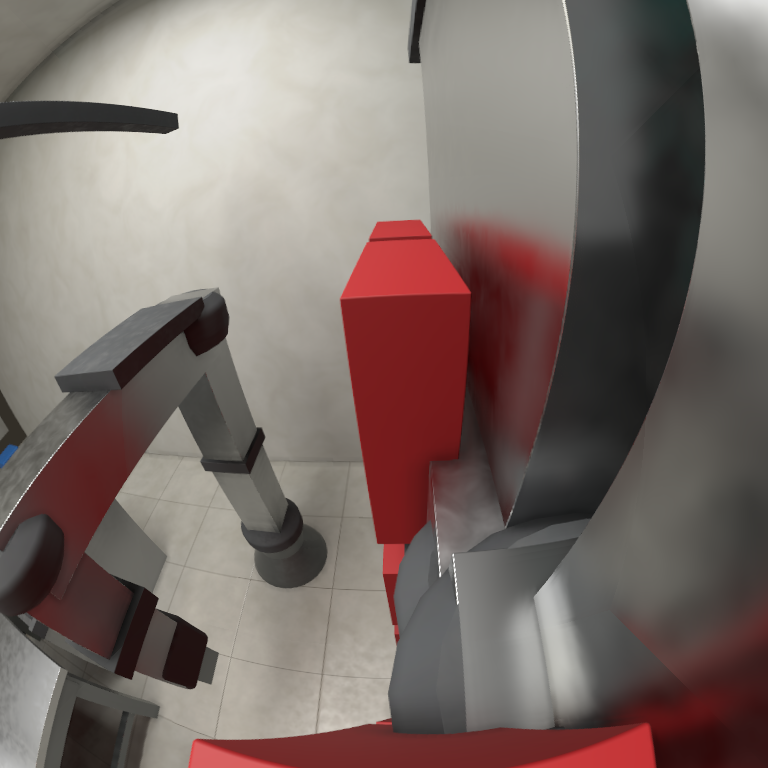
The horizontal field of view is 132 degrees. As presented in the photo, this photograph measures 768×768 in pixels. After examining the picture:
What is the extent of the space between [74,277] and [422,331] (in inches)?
128.96

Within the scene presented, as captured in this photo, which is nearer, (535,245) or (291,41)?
(535,245)

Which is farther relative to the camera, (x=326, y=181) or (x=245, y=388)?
(x=245, y=388)

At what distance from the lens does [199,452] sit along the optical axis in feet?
9.715

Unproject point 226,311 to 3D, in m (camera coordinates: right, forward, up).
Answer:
(-0.616, 1.188, 0.284)

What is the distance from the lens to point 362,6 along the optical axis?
100.6 centimetres

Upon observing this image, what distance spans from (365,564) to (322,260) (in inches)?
79.26

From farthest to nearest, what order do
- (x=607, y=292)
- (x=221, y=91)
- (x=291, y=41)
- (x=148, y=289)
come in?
(x=148, y=289) → (x=221, y=91) → (x=291, y=41) → (x=607, y=292)

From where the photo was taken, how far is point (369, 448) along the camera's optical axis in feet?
1.408

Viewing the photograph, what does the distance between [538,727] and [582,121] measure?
40.8 centimetres

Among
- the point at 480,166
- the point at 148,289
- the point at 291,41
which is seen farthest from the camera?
the point at 148,289

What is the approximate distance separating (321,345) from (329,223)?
833 mm

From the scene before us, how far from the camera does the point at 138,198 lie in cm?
163.1

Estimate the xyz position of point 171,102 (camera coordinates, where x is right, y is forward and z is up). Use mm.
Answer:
(-1360, 1278, 1801)

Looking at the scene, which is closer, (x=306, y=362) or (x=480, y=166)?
(x=480, y=166)

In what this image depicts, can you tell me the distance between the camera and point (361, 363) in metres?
0.359

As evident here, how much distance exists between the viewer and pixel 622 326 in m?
0.199

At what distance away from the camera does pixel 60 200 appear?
1.518 metres

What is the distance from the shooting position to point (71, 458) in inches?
20.16

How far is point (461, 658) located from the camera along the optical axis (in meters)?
0.197

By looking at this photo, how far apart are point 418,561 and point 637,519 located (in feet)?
0.966

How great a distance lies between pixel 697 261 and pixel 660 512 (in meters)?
0.102

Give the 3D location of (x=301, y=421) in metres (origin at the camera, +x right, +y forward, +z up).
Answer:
(-0.673, 2.660, -0.306)
